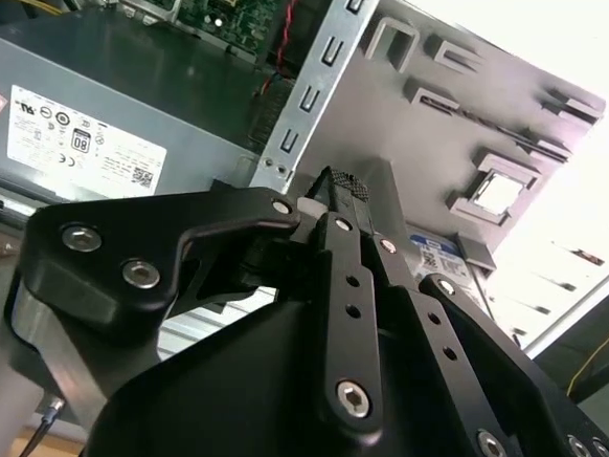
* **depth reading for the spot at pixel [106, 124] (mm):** 206
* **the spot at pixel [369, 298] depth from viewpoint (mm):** 95
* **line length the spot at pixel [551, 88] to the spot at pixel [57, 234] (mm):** 371
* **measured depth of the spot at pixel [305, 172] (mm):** 382
